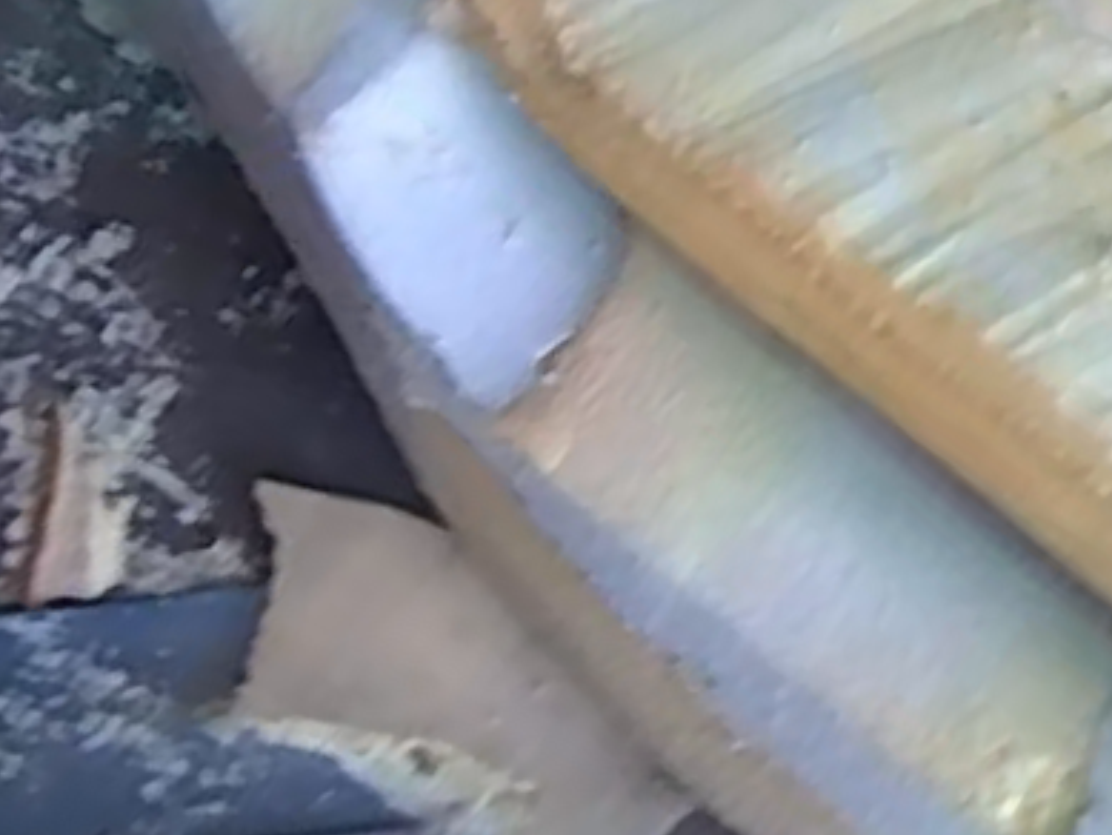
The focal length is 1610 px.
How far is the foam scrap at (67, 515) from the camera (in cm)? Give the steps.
Endpoints: (67, 402), (46, 605)
Real size ≈ 6.3 cm
Apparent size = sqrt((67 - 46)^2 + (605 - 402)^2) = 204 px
Distance from the camera = focal length * real size / apparent size = 1610 * 6.3 / 204 = 49.7 cm
